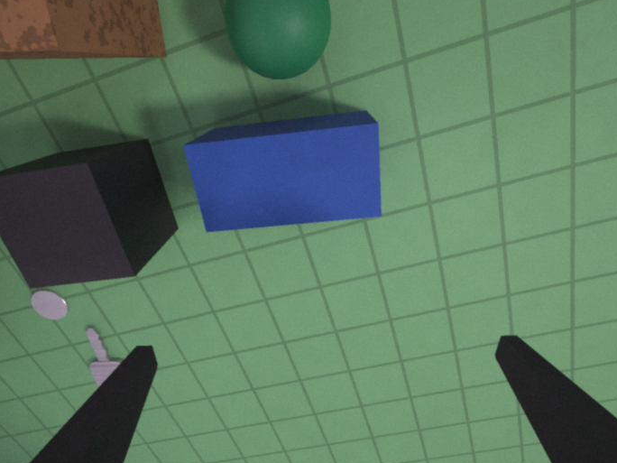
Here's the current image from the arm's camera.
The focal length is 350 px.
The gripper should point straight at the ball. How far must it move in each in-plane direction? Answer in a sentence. The horizontal and vertical correction to target the ball is 0.6 inches left and 3.6 inches up.
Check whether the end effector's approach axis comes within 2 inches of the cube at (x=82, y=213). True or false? False
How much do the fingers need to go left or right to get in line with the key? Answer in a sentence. Measured left/right from the fingertips, the key sits 5.5 inches left.
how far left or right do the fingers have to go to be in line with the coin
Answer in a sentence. The left-right offset of the coin with respect to the end effector is 6.4 inches left.
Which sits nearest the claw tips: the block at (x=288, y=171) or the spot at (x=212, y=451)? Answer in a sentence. From the fingertips, the nearer of the block at (x=288, y=171) and the spot at (x=212, y=451) is the block at (x=288, y=171).
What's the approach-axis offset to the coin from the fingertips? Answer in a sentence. In the gripper's forward direction, the gap from the tips to the coin measures 3.7 inches.
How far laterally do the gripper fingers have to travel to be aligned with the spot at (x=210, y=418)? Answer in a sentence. With respect to the gripper tips, the lateral displacement of the spot at (x=210, y=418) is 3.0 inches left.
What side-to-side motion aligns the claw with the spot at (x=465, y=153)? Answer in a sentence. The horizontal offset in the image from the tool tip to the spot at (x=465, y=153) is 2.8 inches right.
